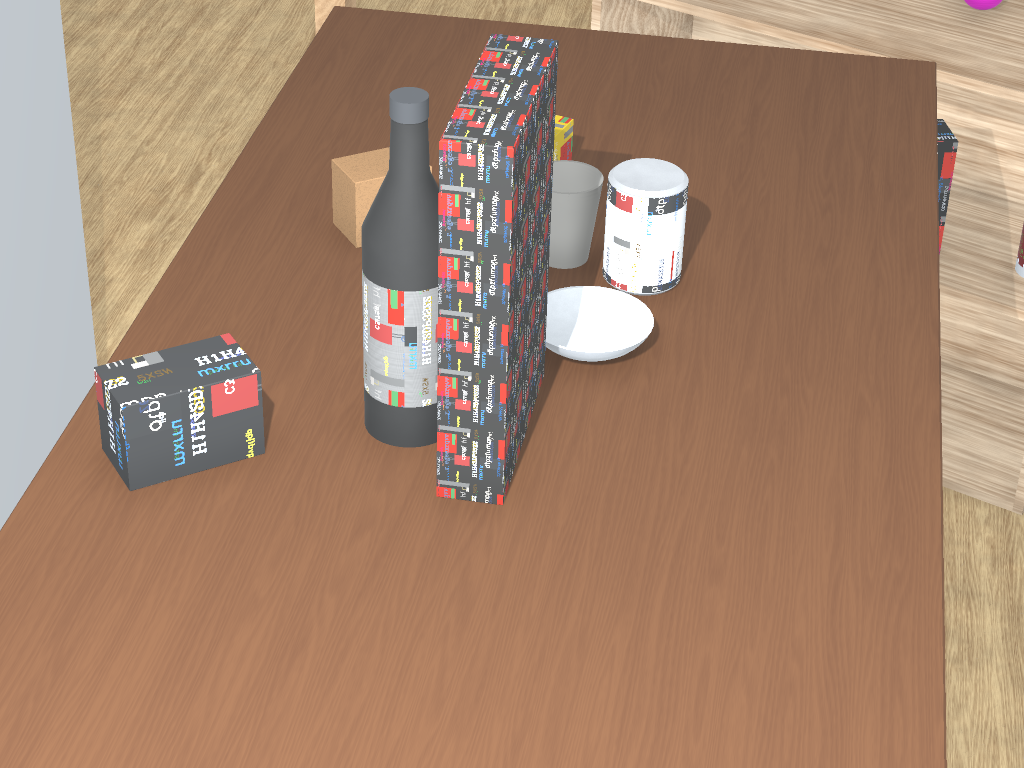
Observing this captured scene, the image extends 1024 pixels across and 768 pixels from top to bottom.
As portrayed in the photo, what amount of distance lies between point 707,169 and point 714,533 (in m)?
0.627

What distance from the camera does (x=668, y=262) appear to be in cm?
185.7

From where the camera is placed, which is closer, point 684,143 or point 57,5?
point 684,143

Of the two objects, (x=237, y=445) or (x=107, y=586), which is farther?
(x=237, y=445)

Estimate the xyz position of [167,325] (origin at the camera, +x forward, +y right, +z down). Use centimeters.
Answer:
(180.7, -31.1, -5.3)

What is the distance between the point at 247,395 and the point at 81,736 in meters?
0.345

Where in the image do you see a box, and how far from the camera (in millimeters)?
(180,410), 1580 millimeters

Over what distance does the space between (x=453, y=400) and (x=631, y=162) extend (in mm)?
413

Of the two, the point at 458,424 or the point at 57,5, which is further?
the point at 57,5

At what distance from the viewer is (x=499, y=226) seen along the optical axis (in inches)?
57.33

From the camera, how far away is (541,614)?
1.482 m

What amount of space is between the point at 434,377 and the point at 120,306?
6.159 feet

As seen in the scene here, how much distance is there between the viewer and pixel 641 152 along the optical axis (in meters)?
2.123

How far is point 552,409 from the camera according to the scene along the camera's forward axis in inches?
67.32

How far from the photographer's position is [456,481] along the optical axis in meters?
1.589

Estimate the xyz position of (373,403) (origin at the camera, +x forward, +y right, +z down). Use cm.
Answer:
(164.9, -11.4, 1.6)

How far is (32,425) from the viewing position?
2.581 meters

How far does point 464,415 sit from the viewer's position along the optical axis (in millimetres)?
1553
